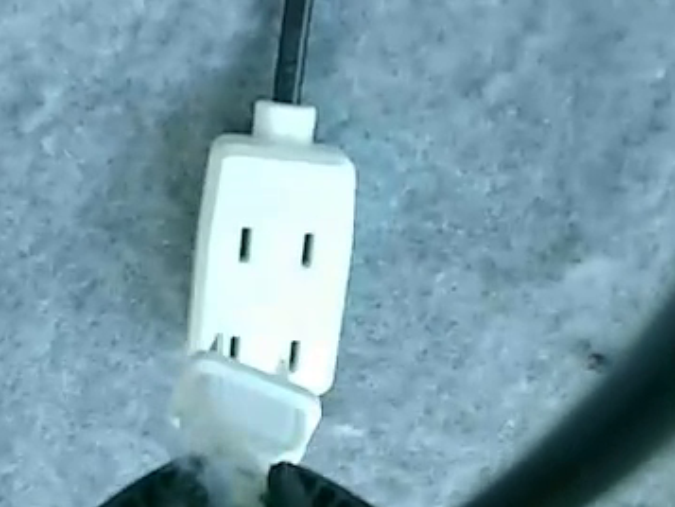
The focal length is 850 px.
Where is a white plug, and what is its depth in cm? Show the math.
Position in the image: (275, 220)
Edge pixels: (197, 235), (351, 255)
Span in pixels = sqrt((351 - 197)^2 + (255 - 235)^2) = 155 px
Physical span ≈ 3.0 cm
Depth = focal length * physical span / span in pixels = 850 * 3.0 / 155 = 16.5 cm
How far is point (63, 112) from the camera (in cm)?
16.5
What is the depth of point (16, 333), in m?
0.181
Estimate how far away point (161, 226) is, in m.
0.176
